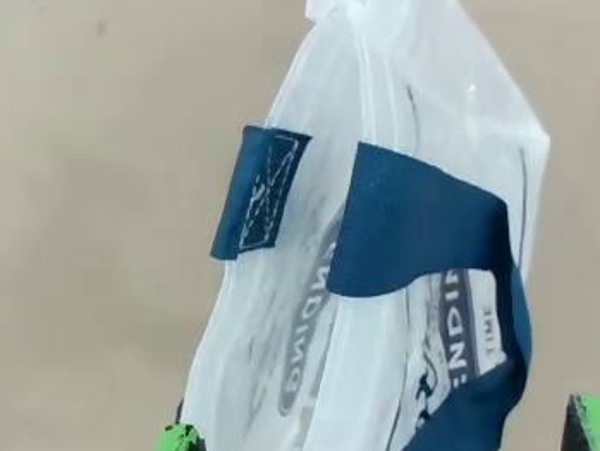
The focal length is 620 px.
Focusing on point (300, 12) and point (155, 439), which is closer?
point (300, 12)

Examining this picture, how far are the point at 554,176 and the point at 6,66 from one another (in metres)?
0.414

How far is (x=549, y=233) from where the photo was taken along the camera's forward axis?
1.365 feet

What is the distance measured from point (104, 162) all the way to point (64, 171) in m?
0.034

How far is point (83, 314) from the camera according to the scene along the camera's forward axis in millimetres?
468

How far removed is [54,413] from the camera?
0.488 metres

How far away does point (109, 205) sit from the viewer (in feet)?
1.477

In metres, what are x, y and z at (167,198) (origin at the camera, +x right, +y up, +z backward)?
(-0.095, 0.020, -0.444)

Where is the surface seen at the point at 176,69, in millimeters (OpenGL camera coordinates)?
(-87, 110, -428)

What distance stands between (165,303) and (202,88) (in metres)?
0.159

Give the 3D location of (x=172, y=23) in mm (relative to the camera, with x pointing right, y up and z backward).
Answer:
(-90, 143, -423)

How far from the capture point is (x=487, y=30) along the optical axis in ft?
1.308

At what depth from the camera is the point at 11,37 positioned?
43.8 cm

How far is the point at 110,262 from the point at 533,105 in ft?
1.065

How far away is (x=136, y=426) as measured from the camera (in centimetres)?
47.9

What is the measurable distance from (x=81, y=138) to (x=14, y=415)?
0.823ft

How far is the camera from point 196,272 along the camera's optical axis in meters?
0.451

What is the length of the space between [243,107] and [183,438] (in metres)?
0.327

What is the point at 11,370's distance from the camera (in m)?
0.486
